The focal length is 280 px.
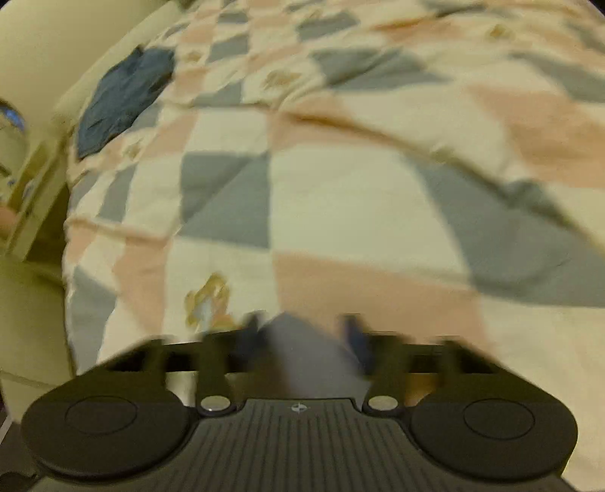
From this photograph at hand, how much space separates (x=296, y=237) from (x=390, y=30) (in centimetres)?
38.5

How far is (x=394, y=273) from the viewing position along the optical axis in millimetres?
176

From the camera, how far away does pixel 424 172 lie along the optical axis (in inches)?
8.15

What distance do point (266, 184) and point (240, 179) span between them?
0.119 feet

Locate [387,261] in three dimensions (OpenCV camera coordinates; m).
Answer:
(0.057, 0.003, 0.181)

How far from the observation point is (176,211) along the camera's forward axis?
297 mm

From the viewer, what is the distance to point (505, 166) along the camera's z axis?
18.0 centimetres

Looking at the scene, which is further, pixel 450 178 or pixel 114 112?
pixel 114 112

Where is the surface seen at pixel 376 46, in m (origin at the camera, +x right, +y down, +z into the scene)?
(0.108, -0.299, 0.310)

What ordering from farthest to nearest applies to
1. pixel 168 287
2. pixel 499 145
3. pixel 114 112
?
pixel 114 112 → pixel 168 287 → pixel 499 145

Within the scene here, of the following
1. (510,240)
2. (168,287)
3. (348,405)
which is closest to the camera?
(348,405)

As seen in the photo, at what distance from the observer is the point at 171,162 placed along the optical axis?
35.4 centimetres

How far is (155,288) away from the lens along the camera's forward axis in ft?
0.83

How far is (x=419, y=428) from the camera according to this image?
0.05 m

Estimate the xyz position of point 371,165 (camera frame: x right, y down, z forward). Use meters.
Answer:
(0.061, -0.079, 0.228)

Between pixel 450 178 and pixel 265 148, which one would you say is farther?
pixel 265 148

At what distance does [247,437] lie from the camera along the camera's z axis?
0.05 m

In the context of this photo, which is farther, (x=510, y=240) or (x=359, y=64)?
(x=359, y=64)

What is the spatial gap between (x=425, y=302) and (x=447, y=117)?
0.585 feet

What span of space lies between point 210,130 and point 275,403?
1.282 feet

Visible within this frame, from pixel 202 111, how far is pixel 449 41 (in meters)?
0.41

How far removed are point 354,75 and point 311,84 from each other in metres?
0.06

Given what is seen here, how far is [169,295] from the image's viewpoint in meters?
0.24
